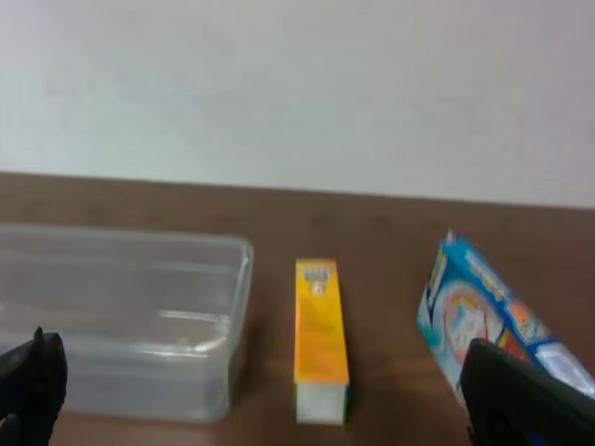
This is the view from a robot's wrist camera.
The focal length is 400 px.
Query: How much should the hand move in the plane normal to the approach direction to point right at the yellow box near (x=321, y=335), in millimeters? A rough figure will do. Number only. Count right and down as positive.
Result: (47, 150)
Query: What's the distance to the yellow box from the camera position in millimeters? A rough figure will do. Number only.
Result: 329
